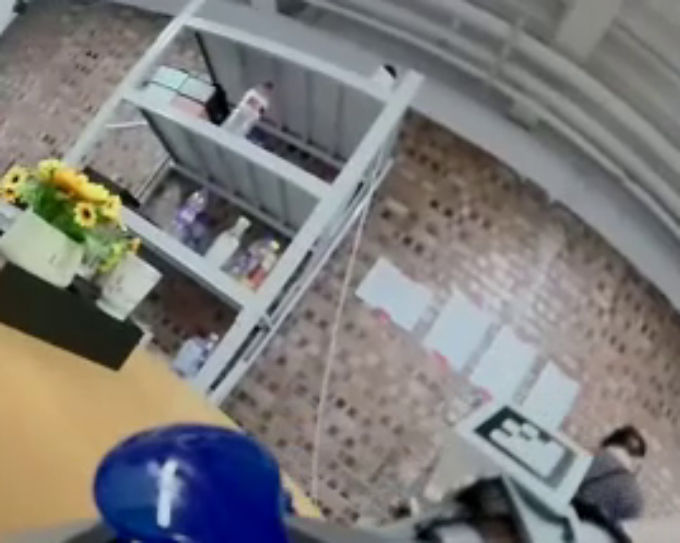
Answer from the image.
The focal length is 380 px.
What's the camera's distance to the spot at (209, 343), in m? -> Approx. 1.333 m
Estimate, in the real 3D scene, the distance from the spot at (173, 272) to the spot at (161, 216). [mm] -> Approx. 311 mm
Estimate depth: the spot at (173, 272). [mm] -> Approx. 1704 mm
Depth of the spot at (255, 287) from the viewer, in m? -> Approx. 1.246 m
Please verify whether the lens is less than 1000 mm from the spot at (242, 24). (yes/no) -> No
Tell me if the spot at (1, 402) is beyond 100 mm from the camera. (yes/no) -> Yes
